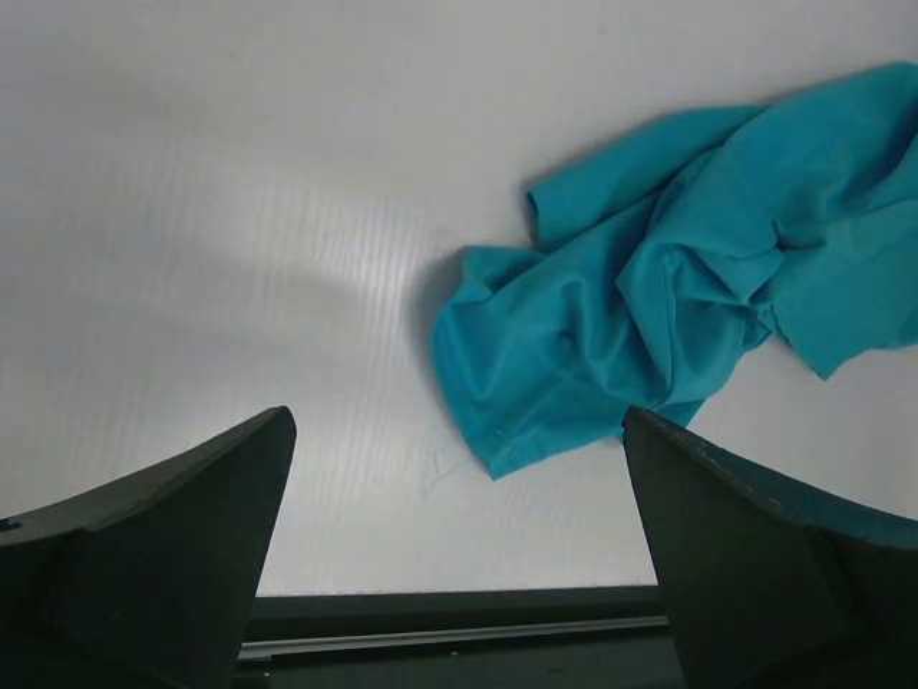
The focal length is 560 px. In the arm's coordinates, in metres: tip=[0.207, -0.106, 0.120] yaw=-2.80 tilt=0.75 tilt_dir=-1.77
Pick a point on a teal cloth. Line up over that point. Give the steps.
Teal cloth: pixel (725, 228)
Going straight down, the gripper lands at: (345, 329)
Offset right in the image ~ 0.178 m
Offset up in the image ~ 0.042 m
Image right, in the arm's axes = (cos(yaw), sin(yaw)) = (cos(-2.80), sin(-2.80)) = (-0.942, -0.335)
Image up, in the arm's axes = (-sin(yaw), cos(yaw)) = (0.335, -0.942)
Move = offset right * image right + offset up * image up = 0.178 * (-0.942, -0.335) + 0.042 * (0.335, -0.942) = (-0.154, -0.099) m
New position = tip + move = (0.207, -0.106) + (-0.154, -0.099) = (0.053, -0.205) m
Distance to move = sqrt((-0.154)**2 + (-0.099)**2) = 0.183 m
Lined up before the move (within 0.02 m)? 0.183 >= 0.02, so no
